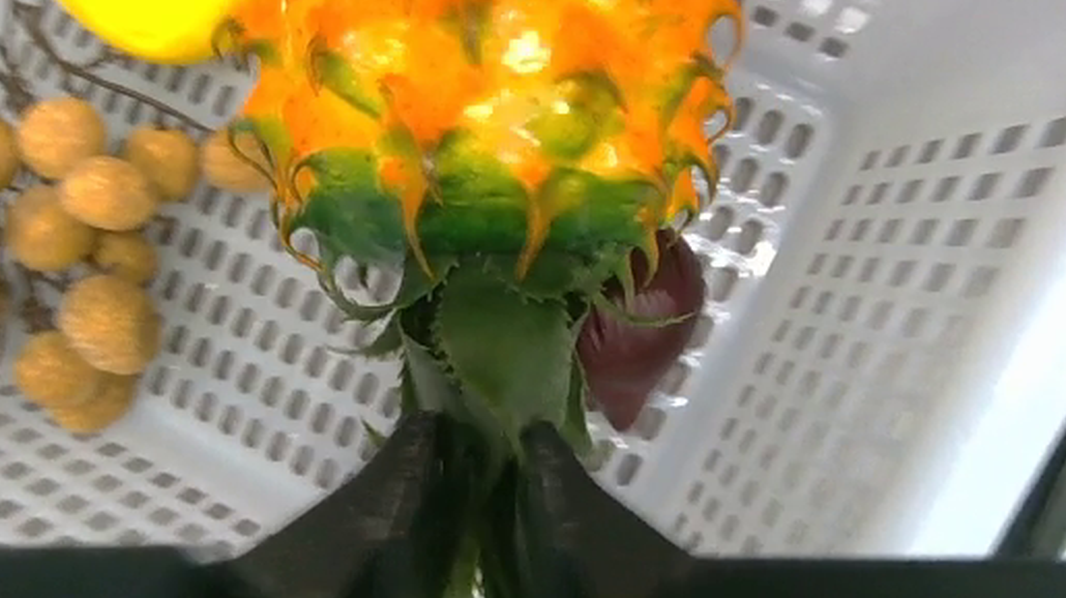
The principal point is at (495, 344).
Input: Determine the 3D coordinates of the brown balls in the camera frame, defined as x right, y down, z forward, and express them in mm.
Output: -129, -27, 217
